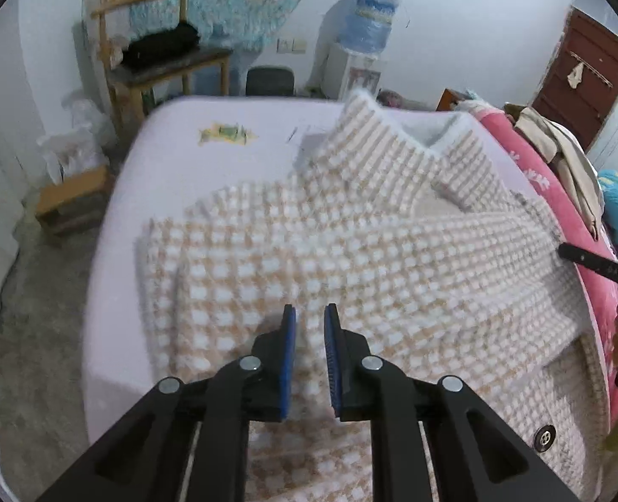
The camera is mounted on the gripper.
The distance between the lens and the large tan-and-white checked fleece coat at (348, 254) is 0.16 meters.
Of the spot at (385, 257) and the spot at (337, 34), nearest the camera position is the spot at (385, 257).
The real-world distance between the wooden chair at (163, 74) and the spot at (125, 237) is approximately 0.69 meters.
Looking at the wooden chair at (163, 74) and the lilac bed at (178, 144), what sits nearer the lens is the lilac bed.
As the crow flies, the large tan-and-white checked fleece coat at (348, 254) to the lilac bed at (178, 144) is 0.22 meters.
